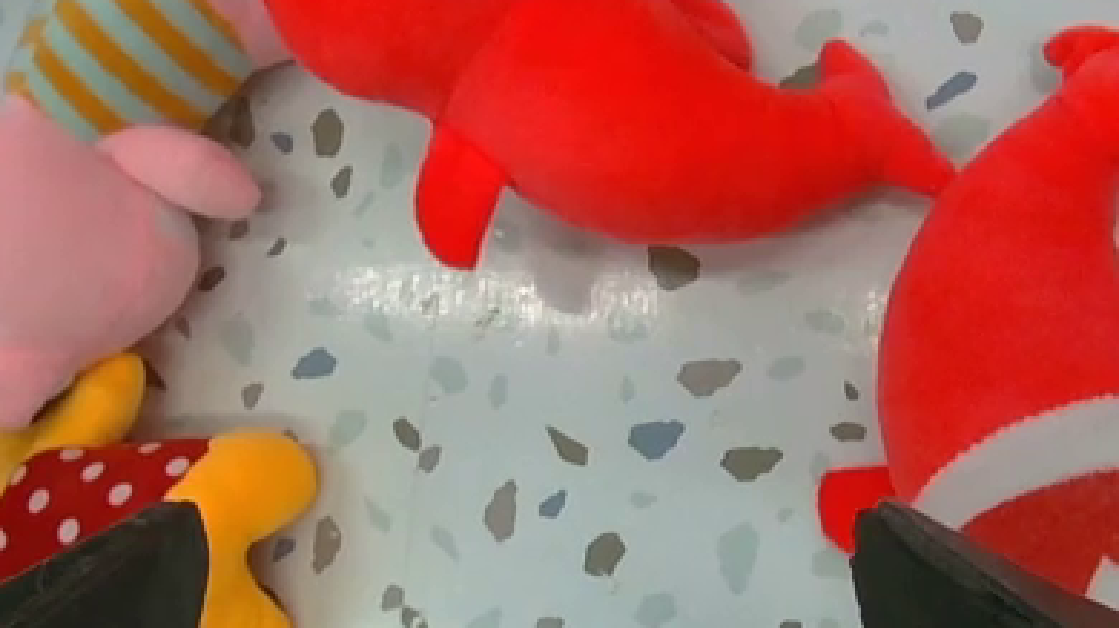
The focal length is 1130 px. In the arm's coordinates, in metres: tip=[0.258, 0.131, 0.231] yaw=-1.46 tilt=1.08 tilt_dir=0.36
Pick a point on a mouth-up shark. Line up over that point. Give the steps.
Mouth-up shark: pixel (1088, 371)
Spot straight below the gripper: (821, 540)
Gap right in the image: about 0.075 m
Gap up in the image: about 0.038 m
Image right, in the arm's axes = (cos(yaw), sin(yaw)) = (cos(-1.46), sin(-1.46)) = (0.111, -0.994)
Image up, in the arm's axes = (-sin(yaw), cos(yaw)) = (0.994, 0.111)
Move = gap right * image right + gap up * image up = 0.075 * (0.111, -0.994) + 0.038 * (0.994, 0.111) = (0.046, -0.070) m
New position = tip + move = (0.258, 0.131) + (0.046, -0.070) = (0.304, 0.061) m
Length of the move = sqrt(0.046^2 + (-0.070)^2) = 0.084 m
Lined up to begin with (within 0.02 m)? 0.084 >= 0.02, so no
